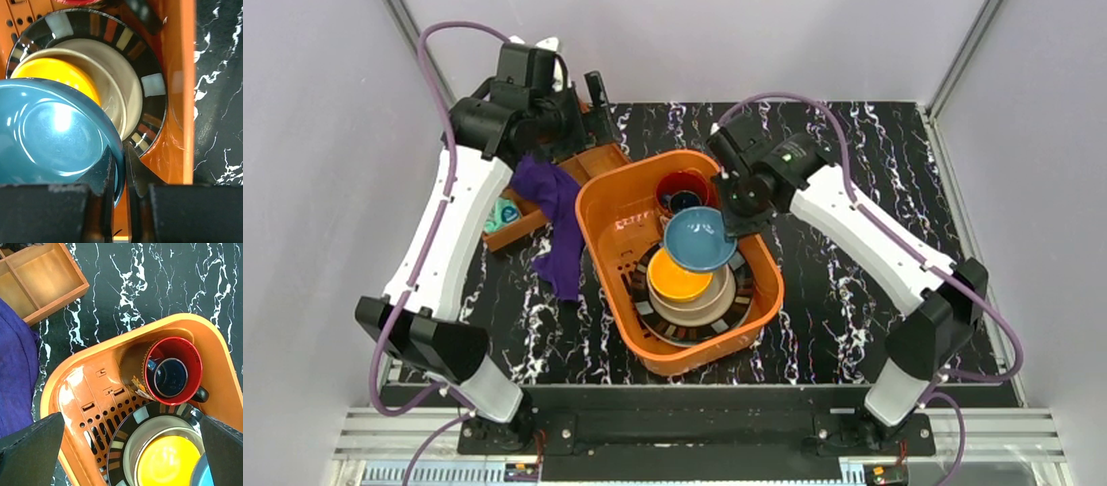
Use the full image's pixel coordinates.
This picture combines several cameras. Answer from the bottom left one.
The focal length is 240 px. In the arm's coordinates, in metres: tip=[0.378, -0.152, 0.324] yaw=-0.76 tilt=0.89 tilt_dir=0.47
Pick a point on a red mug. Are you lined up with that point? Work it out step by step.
Red mug: pixel (192, 359)
Where the gripper would land if lowered vertically: (73, 394)
Error right in the image: about 0.174 m
Error up in the image: about 0.061 m
Image right, in the arm's axes = (cos(yaw), sin(yaw)) = (cos(-0.76), sin(-0.76)) = (0.725, -0.689)
Image up, in the arm's axes = (-sin(yaw), cos(yaw)) = (0.689, 0.725)
Move = error right * image right + error up * image up = 0.174 * (0.725, -0.689) + 0.061 * (0.689, 0.725) = (0.168, -0.076) m
New position = tip + move = (0.378, -0.152) + (0.168, -0.076) = (0.546, -0.228) m
Distance to move = sqrt(0.168^2 + (-0.076)^2) = 0.184 m
Lined up (within 0.02 m)? 0.184 >= 0.02, so no
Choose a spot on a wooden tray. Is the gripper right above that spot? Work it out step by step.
Wooden tray: pixel (39, 279)
Where the gripper would land if lowered vertically: (73, 394)
Error right in the image: about -0.055 m
Error up in the image: about 0.197 m
Image right, in the arm's axes = (cos(yaw), sin(yaw)) = (cos(-0.76), sin(-0.76)) = (0.725, -0.689)
Image up, in the arm's axes = (-sin(yaw), cos(yaw)) = (0.689, 0.725)
Move = error right * image right + error up * image up = -0.055 * (0.725, -0.689) + 0.197 * (0.689, 0.725) = (0.096, 0.181) m
New position = tip + move = (0.378, -0.152) + (0.096, 0.181) = (0.474, 0.029) m
Distance to move = sqrt(0.096^2 + 0.181^2) = 0.205 m
Lined up (within 0.02 m)? 0.205 >= 0.02, so no
